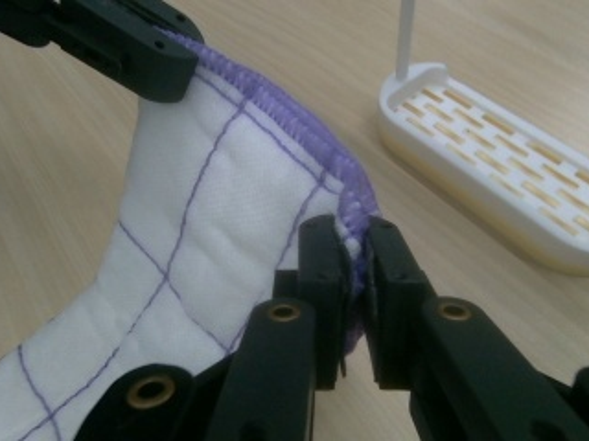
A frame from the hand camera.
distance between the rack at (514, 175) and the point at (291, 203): 17.1 centimeters.
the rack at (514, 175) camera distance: 22.3 centimeters.
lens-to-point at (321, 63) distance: 31.2 centimeters.
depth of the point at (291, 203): 10.9 centimeters.
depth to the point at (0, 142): 30.7 centimeters.
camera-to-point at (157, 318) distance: 17.9 centimeters.
